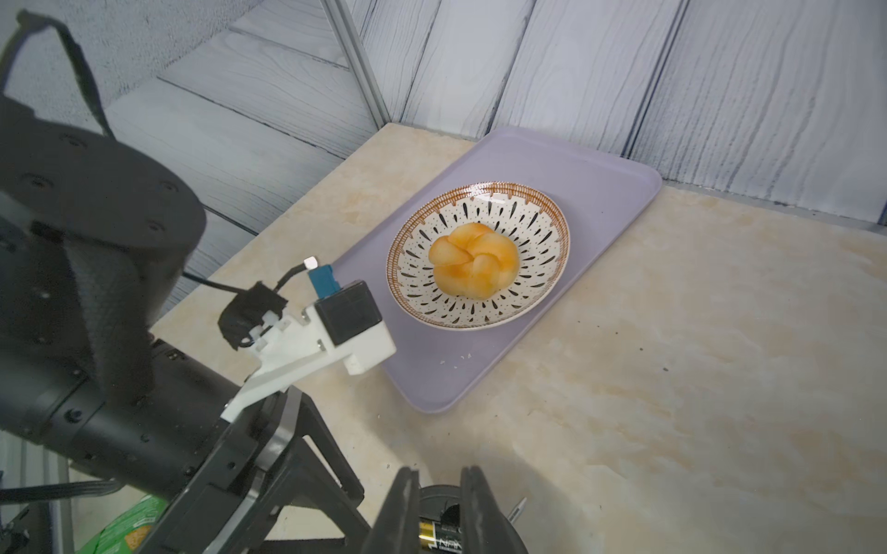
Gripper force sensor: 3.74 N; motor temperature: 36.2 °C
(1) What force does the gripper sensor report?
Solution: It reports 3.74 N.
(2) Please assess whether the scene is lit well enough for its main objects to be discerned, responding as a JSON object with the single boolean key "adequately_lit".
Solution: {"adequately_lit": true}
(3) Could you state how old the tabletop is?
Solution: The age of the tabletop cannot be determined from the photo.
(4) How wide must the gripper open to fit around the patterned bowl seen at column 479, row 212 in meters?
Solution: 0.194 m
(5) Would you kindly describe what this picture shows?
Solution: The picture shows a dark robotic arm with attached wiring beside a beige, marbled surface, on which a patterned bowl holding a golden, bread-like item rests upon a lilac tray, with pale wood-grain panels behind.
